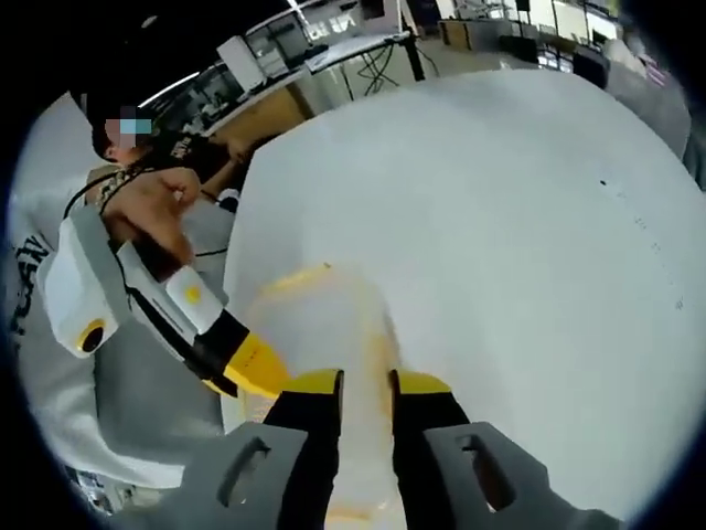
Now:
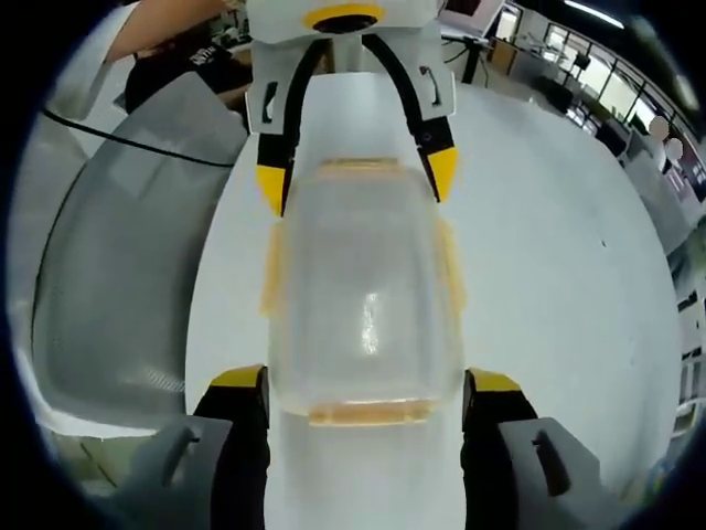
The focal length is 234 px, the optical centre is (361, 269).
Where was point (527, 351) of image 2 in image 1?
[525, 348]
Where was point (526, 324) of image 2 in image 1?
[517, 317]
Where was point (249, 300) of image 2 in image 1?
hidden
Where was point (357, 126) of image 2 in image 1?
[315, 175]
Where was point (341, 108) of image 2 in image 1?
[301, 163]
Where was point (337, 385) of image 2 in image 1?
hidden
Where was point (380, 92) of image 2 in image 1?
[332, 130]
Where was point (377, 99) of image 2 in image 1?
[331, 139]
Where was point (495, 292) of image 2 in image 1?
[470, 294]
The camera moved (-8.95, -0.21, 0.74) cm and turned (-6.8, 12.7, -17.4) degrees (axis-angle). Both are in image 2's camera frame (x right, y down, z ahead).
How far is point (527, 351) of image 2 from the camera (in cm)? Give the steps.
In image 1: (525, 348)
Lens distortion: too large to triangulate
Depth ≈ 18.2 cm
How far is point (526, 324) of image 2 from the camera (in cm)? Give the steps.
In image 1: (517, 317)
Lens distortion: too large to triangulate
Depth ≈ 19.3 cm
